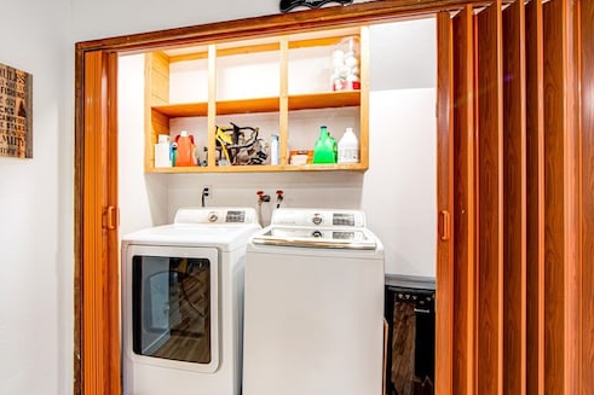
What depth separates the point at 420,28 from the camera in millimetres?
2431

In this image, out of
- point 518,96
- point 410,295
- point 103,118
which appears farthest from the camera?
point 410,295

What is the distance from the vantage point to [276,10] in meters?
1.46

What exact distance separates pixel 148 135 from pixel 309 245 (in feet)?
5.32

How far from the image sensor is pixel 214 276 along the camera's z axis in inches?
69.3

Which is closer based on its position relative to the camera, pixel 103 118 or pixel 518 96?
pixel 518 96

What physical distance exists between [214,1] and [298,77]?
1095 mm

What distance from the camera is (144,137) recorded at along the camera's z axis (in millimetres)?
2396

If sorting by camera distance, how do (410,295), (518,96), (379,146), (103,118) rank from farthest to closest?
(379,146), (410,295), (103,118), (518,96)

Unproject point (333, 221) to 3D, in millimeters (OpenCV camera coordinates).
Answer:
(241, 171, 2236)

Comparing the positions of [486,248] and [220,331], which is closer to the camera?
[486,248]

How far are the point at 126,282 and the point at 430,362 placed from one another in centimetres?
192

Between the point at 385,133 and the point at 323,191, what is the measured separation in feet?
2.08

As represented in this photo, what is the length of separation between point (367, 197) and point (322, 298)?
107cm

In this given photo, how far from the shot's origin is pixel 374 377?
5.30ft

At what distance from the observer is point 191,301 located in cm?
182

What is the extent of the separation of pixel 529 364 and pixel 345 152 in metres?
1.47

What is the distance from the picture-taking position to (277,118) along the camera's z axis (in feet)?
8.51

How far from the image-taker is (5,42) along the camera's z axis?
132cm

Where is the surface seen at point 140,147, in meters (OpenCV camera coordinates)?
(-1.23, -0.39, 2.36)

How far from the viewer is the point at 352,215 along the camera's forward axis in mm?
2245

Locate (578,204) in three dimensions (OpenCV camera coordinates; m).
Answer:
(1.02, 0.03, 1.27)

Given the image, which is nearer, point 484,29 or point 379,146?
point 484,29
